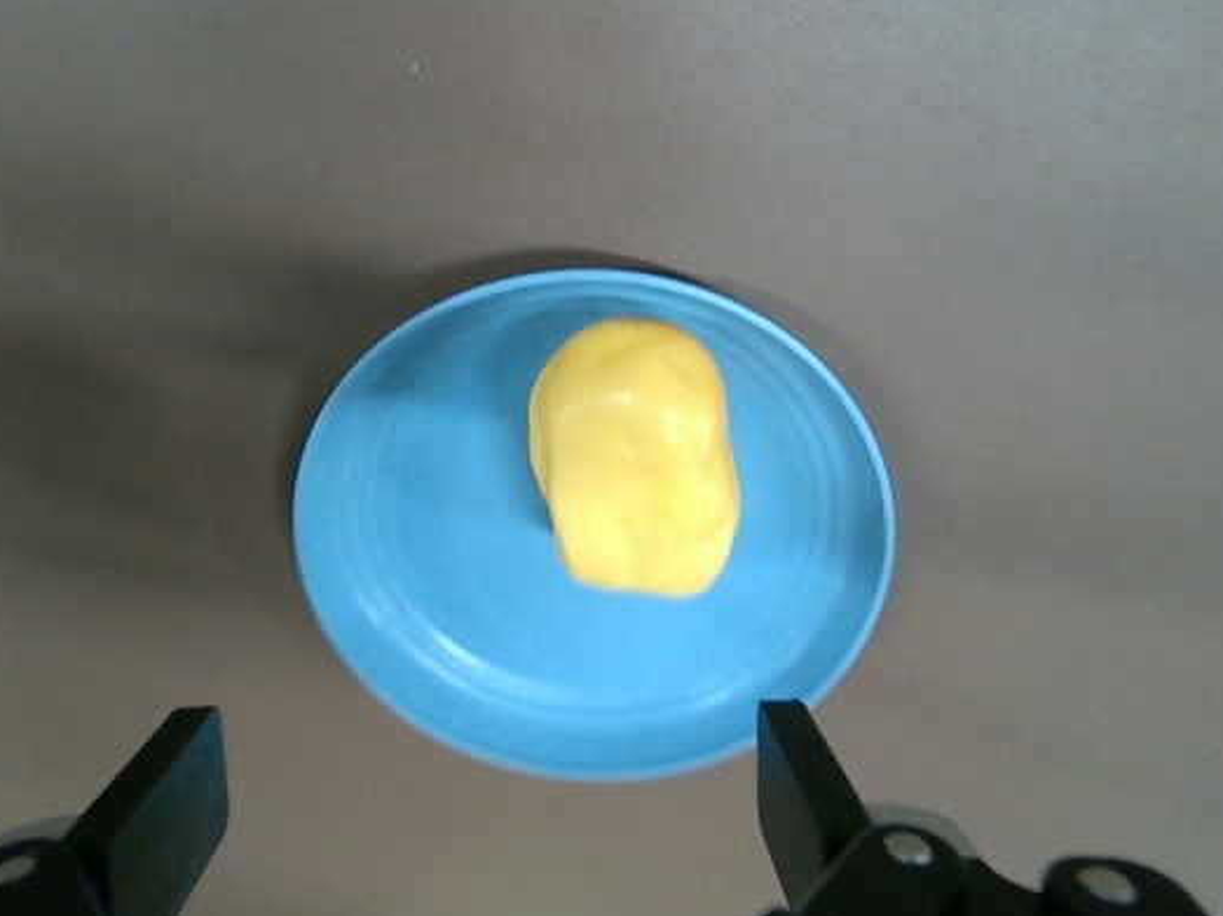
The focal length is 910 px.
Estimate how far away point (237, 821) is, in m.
0.397
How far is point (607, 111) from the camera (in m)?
0.263
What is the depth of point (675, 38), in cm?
25.4
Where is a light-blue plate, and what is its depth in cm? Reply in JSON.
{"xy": [443, 596], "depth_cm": 33.0}
